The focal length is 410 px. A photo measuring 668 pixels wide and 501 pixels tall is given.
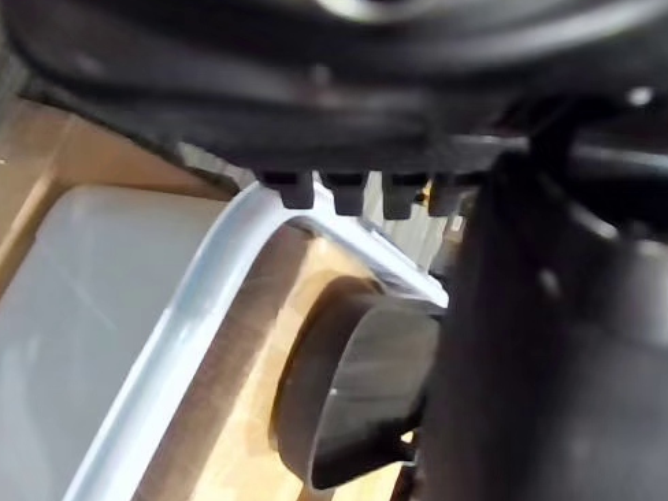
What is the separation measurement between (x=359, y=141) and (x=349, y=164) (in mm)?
16

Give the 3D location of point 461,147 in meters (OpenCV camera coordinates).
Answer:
(0.020, -0.016, 0.061)

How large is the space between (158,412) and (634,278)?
0.256 meters

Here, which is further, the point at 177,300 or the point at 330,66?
the point at 177,300

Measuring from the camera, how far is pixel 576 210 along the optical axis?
40mm

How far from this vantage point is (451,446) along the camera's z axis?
0.060 metres

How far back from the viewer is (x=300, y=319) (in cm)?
28.4

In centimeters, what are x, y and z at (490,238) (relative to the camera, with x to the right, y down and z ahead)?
(2.0, -0.1, 5.0)

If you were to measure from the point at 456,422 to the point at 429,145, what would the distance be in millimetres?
41

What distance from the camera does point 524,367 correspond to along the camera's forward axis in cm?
4.6

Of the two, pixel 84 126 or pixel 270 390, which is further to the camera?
pixel 84 126

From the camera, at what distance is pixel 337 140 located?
0.063m

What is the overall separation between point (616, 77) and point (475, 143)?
0.019m

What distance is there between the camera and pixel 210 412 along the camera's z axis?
0.852ft

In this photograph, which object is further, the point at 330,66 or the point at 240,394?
the point at 240,394

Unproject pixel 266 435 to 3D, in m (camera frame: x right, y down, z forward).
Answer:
(-0.046, 0.129, 0.294)

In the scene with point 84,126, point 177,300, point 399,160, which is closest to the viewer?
point 399,160

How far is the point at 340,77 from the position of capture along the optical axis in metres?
0.047

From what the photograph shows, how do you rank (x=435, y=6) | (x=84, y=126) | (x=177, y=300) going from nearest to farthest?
(x=435, y=6) → (x=177, y=300) → (x=84, y=126)

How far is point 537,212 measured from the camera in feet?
0.145

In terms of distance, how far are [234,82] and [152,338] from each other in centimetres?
22.2

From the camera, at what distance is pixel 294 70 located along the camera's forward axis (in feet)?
0.155

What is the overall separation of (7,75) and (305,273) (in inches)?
21.23
